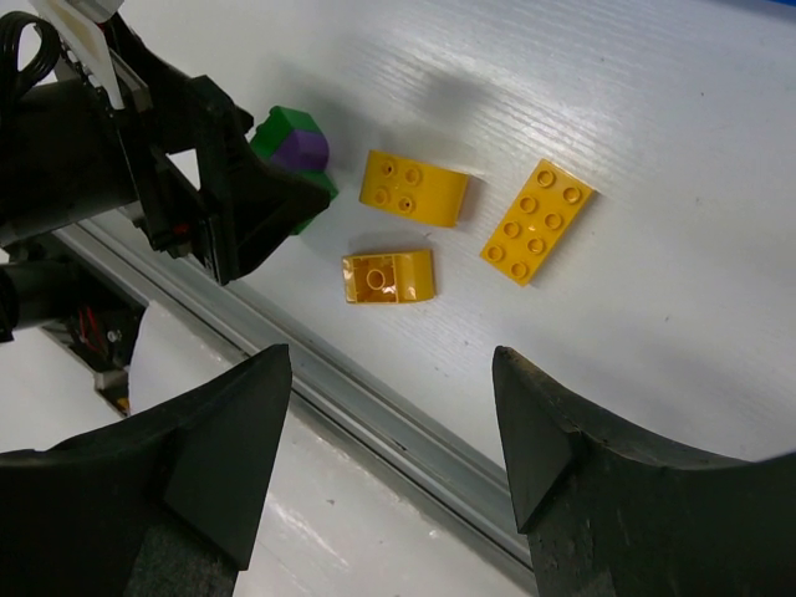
**Suppose the green end brick seen at <282, 121> is pushed on its right side, camera view. Does it slide toward the yellow lego seen at <404, 187>?**
no

**To widen the gap between the yellow lego seen at <404, 187> and the green end brick seen at <282, 121> by nudging only the green end brick seen at <282, 121>, which side of the green end brick seen at <282, 121> do you touch, right or left, in the camera's view?**
right

